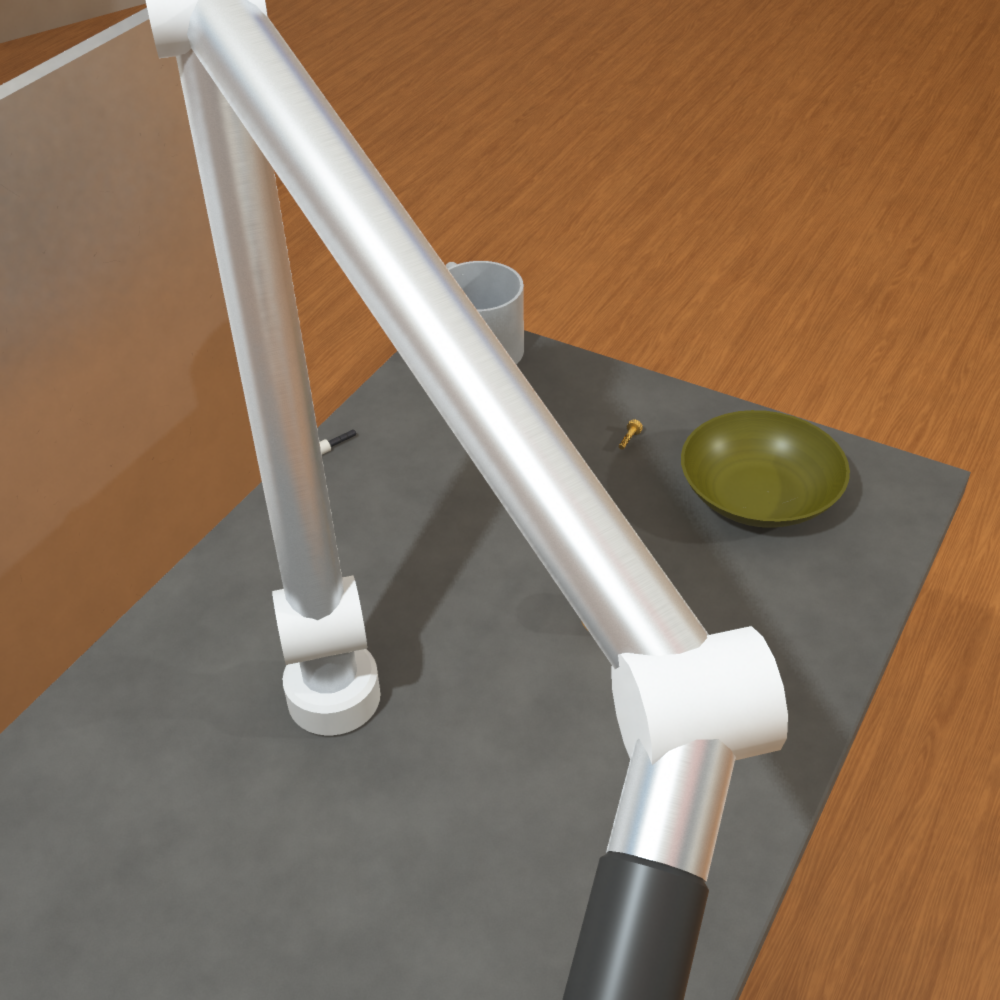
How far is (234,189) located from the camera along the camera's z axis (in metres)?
0.692

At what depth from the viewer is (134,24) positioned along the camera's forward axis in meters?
1.147

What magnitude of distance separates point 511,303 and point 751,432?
261mm

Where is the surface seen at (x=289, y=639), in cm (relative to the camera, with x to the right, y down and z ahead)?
(-14.6, 9.7, 86.7)

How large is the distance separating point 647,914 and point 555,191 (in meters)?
2.741

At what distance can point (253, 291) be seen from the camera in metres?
0.727

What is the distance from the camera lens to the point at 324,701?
36.07 inches

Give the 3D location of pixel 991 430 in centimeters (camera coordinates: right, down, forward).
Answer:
(93.4, -13.2, 237.8)

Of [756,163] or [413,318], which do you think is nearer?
[413,318]

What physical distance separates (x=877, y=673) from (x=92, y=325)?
2.611 feet

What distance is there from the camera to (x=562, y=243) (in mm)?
2890

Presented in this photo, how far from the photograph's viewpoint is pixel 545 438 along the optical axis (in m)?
0.550

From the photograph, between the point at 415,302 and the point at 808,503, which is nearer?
the point at 415,302

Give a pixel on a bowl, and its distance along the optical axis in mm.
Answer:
(764, 468), 1135 mm

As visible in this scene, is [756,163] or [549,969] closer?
[549,969]

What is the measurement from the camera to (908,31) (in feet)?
12.103

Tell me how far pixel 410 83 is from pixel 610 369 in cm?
251.1

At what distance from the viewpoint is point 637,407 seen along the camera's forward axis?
1209 millimetres
